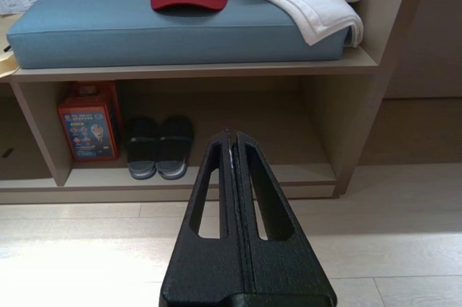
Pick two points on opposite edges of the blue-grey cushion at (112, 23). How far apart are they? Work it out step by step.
Real span ≈ 57.7 cm
Edge pixels: (11, 26), (291, 19)
Apparent span = √((291 - 11)² + (26 - 19)²) = 280 px
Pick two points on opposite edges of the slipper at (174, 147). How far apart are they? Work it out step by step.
Real span ≈ 10.3 cm
Edge pixels: (157, 145), (190, 150)
Apparent span = √((190 - 157)² + (150 - 145)²) = 33 px
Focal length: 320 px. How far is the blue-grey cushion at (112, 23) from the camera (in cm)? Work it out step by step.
Depth = focal length × real span / apparent span = 320 × 57.7 / 280 = 65.9 cm
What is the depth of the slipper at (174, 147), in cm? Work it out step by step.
Depth = focal length × real span / apparent span = 320 × 10.3 / 33 = 99.9 cm
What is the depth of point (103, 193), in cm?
93.8
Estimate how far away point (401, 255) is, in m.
0.823
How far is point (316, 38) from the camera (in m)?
0.652
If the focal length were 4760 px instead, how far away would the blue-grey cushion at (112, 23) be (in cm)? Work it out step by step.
Depth = focal length × real span / apparent span = 4760 × 57.7 / 280 = 980.9 cm
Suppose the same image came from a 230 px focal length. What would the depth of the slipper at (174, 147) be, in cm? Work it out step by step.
Depth = focal length × real span / apparent span = 230 × 10.3 / 33 = 71.8 cm
